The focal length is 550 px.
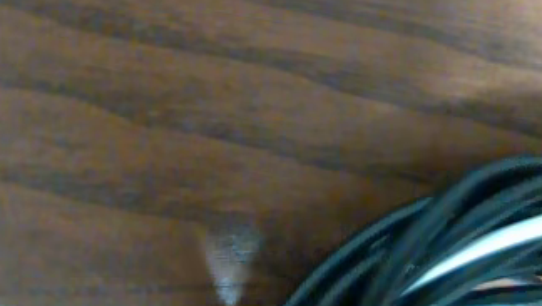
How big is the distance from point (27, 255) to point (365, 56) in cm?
6.5

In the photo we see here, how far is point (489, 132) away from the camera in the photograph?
101mm

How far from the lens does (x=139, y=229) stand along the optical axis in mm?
91

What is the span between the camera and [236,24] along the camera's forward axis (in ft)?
0.29

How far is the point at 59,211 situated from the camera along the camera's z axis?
0.288 feet

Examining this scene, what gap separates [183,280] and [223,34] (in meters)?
0.04

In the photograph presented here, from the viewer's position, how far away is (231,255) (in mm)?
95

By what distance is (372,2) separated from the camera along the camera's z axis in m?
0.09

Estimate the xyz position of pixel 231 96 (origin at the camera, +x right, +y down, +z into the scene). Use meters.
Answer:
(-0.006, -0.009, 0.090)

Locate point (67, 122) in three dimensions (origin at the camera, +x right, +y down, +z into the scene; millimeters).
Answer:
(-31, -4, 85)

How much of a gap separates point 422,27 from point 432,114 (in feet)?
0.05

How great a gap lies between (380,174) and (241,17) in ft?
0.12

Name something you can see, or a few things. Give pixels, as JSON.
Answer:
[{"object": "cables", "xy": [537, 265]}]

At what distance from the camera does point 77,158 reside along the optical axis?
87 millimetres

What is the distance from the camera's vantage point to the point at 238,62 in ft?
0.29
